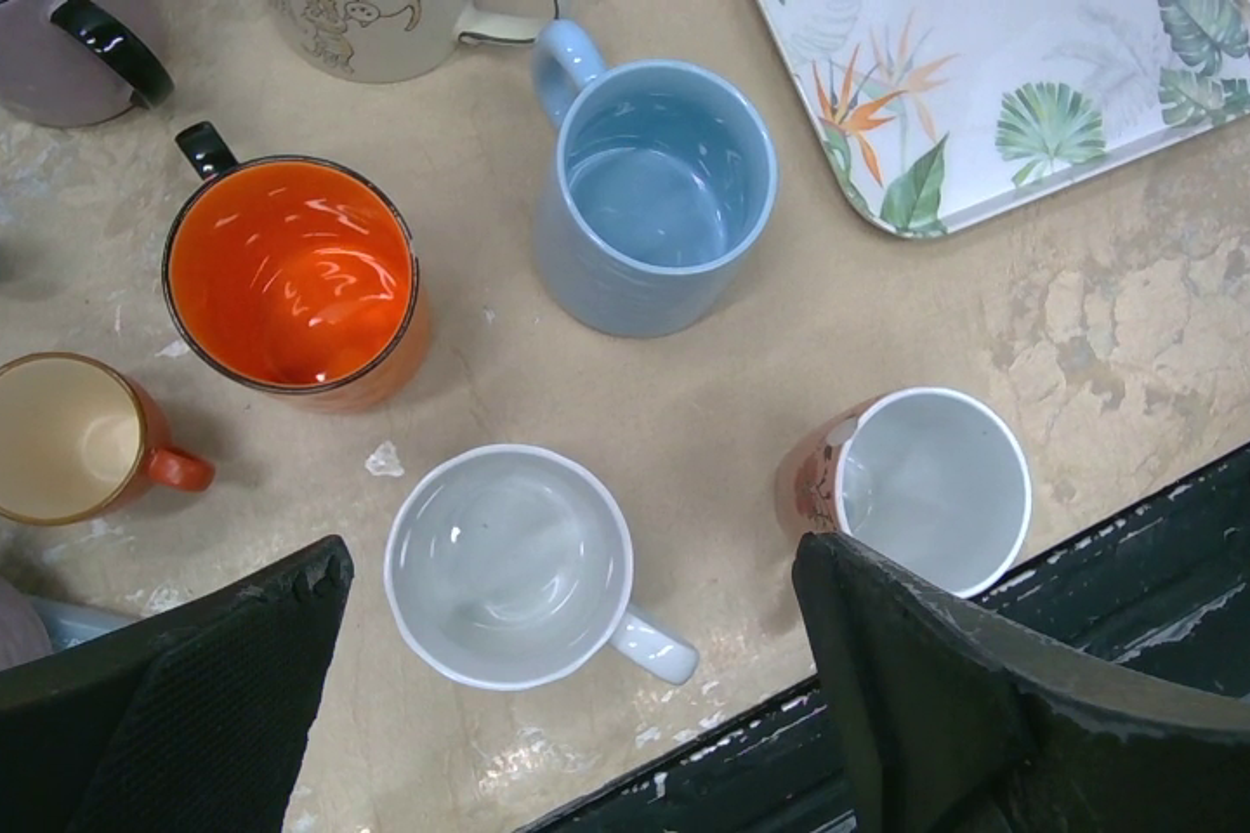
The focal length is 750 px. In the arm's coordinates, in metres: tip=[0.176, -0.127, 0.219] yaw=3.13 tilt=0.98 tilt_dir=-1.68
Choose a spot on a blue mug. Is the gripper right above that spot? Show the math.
Blue mug: at (664, 172)
Going straight down, the gripper lands at: (541, 540)
Error right in the image ~ 0.058 m
Error up in the image ~ 0.183 m
Image right, in the arm's axes = (cos(yaw), sin(yaw)) = (cos(3.13), sin(3.13)) = (-1.000, 0.012)
Image up, in the arm's axes = (-sin(yaw), cos(yaw)) = (-0.012, -1.000)
Move = error right * image right + error up * image up = 0.058 * (-1.000, 0.012) + 0.183 * (-0.012, -1.000) = (-0.060, -0.182) m
Target = tip + move = (0.176, -0.127) + (-0.060, -0.182) = (0.116, -0.309) m
Length of the move = sqrt((-0.060)**2 + (-0.182)**2) = 0.192 m
Lined up (within 0.02 m)? 0.192 >= 0.02, so no
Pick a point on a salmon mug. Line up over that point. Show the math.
Salmon mug: at (292, 278)
Going straight down, the gripper lands at: (541, 540)
Error right in the image ~ -0.114 m
Error up in the image ~ 0.117 m
Image right, in the arm's axes = (cos(yaw), sin(yaw)) = (cos(3.13), sin(3.13)) = (-1.000, 0.012)
Image up, in the arm's axes = (-sin(yaw), cos(yaw)) = (-0.012, -1.000)
Move = error right * image right + error up * image up = -0.114 * (-1.000, 0.012) + 0.117 * (-0.012, -1.000) = (0.113, -0.118) m
Target = tip + move = (0.176, -0.127) + (0.113, -0.118) = (0.289, -0.245) m
Length of the move = sqrt(0.113**2 + (-0.118)**2) = 0.163 m
Lined up before moving (within 0.02 m)? 0.163 >= 0.02, so no
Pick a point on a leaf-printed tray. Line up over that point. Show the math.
Leaf-printed tray: at (976, 99)
Going straight down, the gripper lands at: (541, 540)
Error right in the image ~ 0.237 m
Error up in the image ~ 0.243 m
Image right, in the arm's axes = (cos(yaw), sin(yaw)) = (cos(3.13), sin(3.13)) = (-1.000, 0.012)
Image up, in the arm's axes = (-sin(yaw), cos(yaw)) = (-0.012, -1.000)
Move = error right * image right + error up * image up = 0.237 * (-1.000, 0.012) + 0.243 * (-0.012, -1.000) = (-0.240, -0.240) m
Target = tip + move = (0.176, -0.127) + (-0.240, -0.240) = (-0.064, -0.367) m
Length of the move = sqrt((-0.240)**2 + (-0.240)**2) = 0.339 m
Lined up before moving (within 0.02 m)? 0.339 >= 0.02, so no
